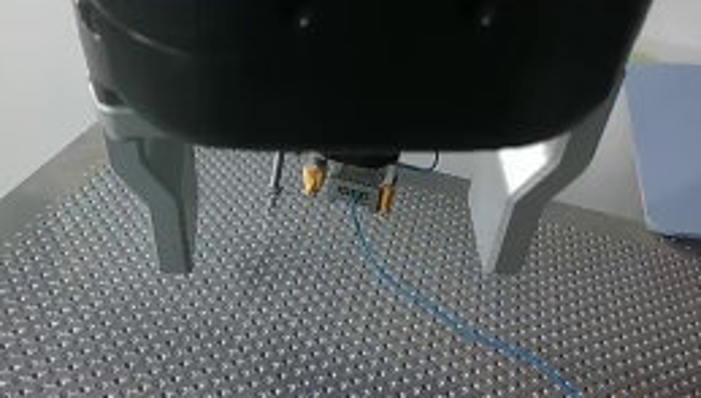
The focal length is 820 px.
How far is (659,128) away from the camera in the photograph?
4.034 ft

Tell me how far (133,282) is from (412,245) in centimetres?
31.6

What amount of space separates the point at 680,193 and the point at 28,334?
0.826 m

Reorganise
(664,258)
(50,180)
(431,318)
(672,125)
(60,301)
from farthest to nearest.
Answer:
1. (672,125)
2. (664,258)
3. (50,180)
4. (431,318)
5. (60,301)

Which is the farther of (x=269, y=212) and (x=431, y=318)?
(x=269, y=212)

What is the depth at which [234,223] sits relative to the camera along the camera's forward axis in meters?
0.877

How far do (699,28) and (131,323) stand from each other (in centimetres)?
122.4

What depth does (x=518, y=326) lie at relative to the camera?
82.0cm

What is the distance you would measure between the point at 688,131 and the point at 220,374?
2.742 ft

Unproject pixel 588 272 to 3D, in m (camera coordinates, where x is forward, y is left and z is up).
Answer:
(0.938, -0.262, -0.081)

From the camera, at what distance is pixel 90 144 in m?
0.963

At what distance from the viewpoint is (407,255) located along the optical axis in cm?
89.4

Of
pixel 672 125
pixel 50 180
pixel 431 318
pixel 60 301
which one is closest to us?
pixel 60 301

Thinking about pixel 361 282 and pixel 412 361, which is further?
pixel 361 282

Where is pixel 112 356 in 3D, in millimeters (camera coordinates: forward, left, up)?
(662, 196, -130)

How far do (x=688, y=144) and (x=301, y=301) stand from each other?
2.232ft

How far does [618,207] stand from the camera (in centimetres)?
156.3

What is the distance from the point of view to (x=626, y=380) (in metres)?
0.779

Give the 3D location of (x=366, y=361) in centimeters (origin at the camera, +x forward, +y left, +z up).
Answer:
(72.6, -1.4, -14.3)

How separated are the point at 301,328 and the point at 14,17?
1.176 metres

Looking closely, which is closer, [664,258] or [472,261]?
[472,261]

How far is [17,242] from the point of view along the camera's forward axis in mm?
767

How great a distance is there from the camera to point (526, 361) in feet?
2.538
